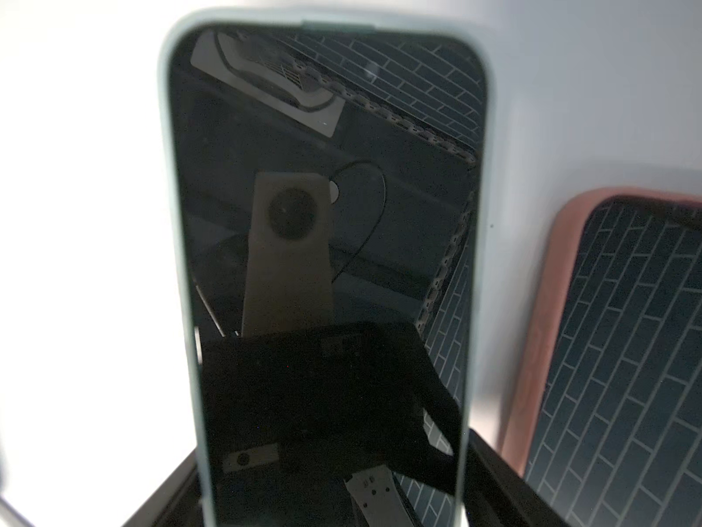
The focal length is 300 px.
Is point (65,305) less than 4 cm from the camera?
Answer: Nope.
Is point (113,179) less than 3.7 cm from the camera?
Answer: Nope.
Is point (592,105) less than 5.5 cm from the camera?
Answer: Nope.
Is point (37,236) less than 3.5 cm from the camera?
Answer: Nope.
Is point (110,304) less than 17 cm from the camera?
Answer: Yep.
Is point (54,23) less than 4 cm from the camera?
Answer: Nope.
